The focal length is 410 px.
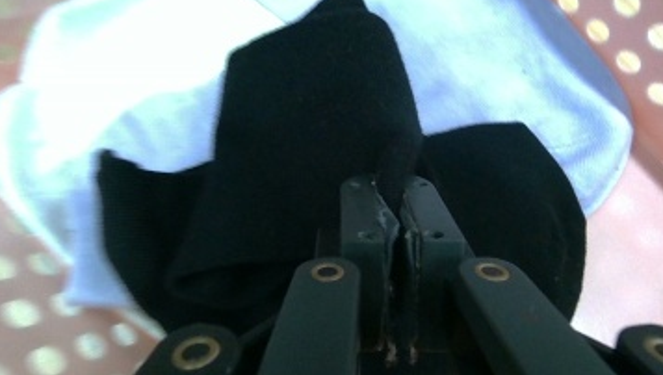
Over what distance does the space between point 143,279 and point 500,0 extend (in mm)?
158

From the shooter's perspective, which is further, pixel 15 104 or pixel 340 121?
pixel 15 104

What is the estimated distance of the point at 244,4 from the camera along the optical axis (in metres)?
0.172

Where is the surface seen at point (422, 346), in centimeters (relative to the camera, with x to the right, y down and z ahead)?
(1.8, 3.1, 7.9)

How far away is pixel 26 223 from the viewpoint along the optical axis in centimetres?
13.3

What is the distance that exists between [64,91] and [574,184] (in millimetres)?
194

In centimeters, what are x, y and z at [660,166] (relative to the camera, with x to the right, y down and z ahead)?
(12.2, -0.8, 14.3)

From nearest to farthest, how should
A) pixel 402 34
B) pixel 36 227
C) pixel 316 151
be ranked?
pixel 316 151 < pixel 36 227 < pixel 402 34

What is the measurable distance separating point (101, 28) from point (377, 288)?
0.163 m

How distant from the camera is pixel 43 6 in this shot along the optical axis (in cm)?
15.8

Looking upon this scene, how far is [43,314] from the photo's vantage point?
0.382 ft

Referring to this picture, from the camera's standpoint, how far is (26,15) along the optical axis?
0.514 ft

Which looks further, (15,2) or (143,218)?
(15,2)

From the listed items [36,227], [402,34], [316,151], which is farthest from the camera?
[402,34]

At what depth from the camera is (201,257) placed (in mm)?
98

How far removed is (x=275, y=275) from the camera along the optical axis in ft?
0.332

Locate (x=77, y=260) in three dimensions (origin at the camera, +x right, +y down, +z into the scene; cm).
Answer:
(-7.9, 2.3, 12.9)

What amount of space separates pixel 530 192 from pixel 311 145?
0.074m

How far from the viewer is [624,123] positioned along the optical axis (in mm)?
140

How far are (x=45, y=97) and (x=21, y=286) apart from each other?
0.245 ft

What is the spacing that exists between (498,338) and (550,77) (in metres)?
0.128

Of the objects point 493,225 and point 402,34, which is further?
point 402,34

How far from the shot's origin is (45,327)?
0.114 metres
